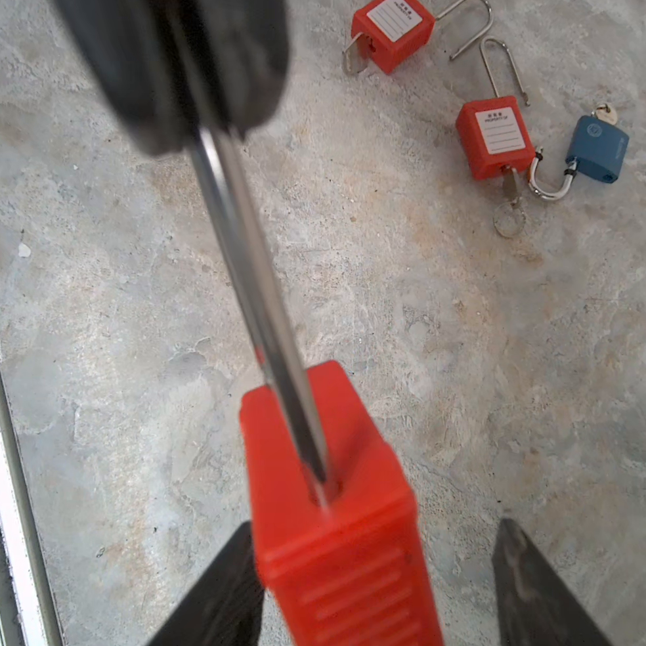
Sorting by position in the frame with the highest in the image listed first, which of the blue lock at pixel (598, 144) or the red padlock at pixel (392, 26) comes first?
the red padlock
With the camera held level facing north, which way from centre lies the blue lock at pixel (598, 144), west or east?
east
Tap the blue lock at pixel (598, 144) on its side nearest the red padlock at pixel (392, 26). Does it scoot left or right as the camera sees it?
right
